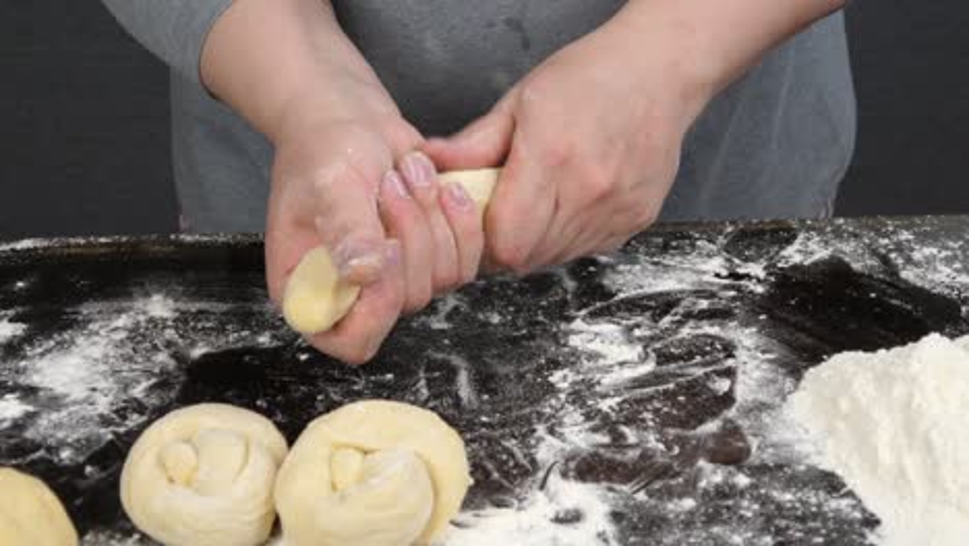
**Question:** Looking at this photo, what's the depth of the dough @ column 324, row 278? Tell me briefly.
**Answer:** Measured from the camera, the dough @ column 324, row 278 is 35 in away.

